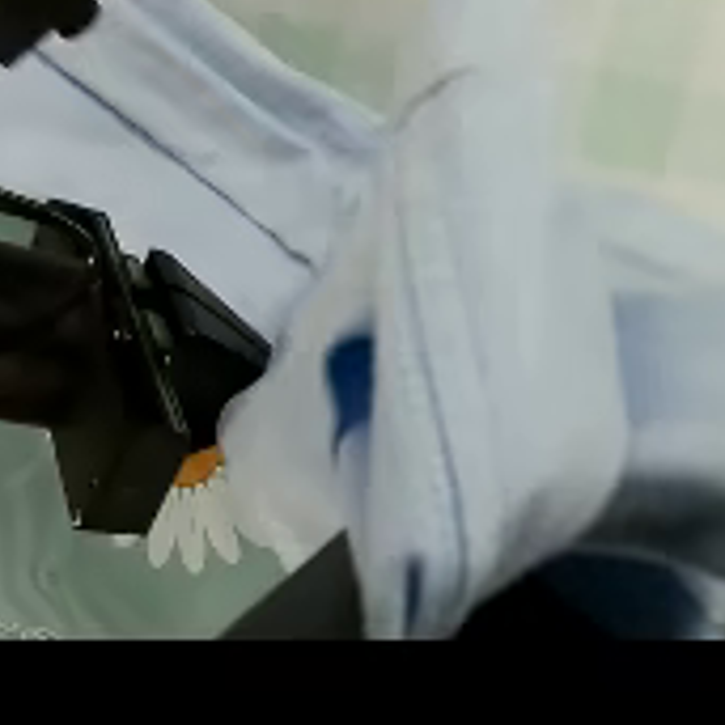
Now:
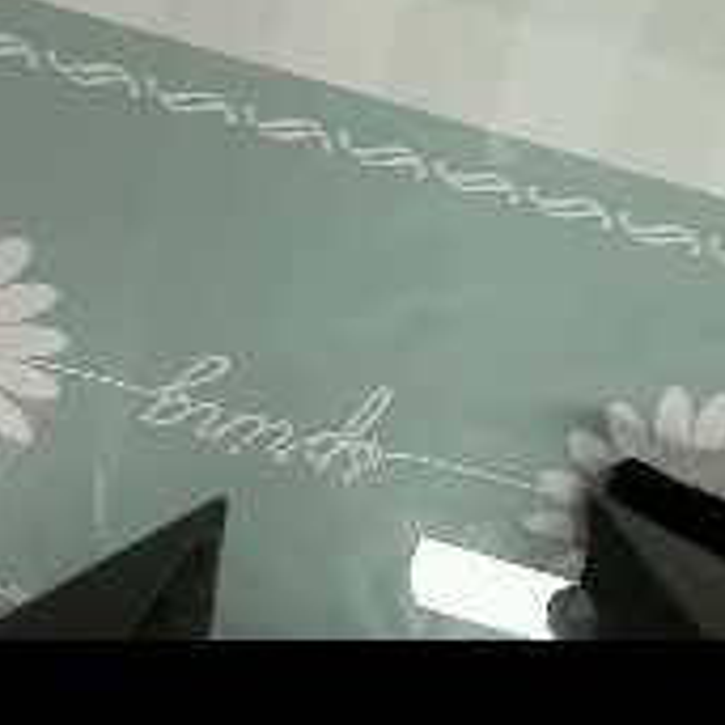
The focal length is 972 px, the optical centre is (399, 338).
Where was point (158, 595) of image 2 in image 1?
on the gripper
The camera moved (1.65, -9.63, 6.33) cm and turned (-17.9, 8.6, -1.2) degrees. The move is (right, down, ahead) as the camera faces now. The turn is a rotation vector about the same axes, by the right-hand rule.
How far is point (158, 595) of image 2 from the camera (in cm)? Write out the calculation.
Same point in image 1: it moves with the camera, so can't triangulate
Estimated depth ≈ 15.4 cm
